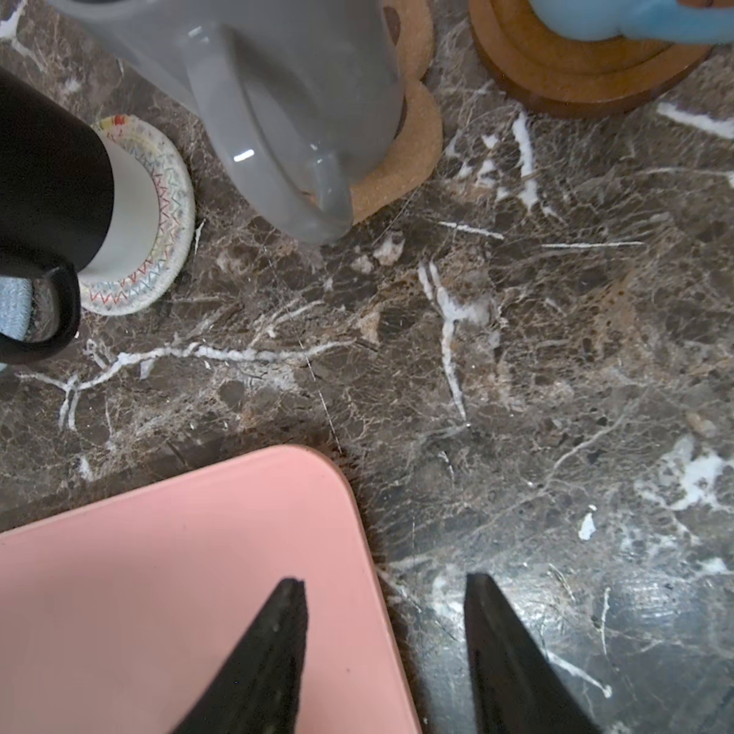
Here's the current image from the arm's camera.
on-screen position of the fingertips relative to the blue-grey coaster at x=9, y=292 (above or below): Below.
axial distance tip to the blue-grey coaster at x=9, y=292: 0.190 metres.
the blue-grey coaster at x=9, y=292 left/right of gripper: Left.
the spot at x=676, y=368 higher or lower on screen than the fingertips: Higher.
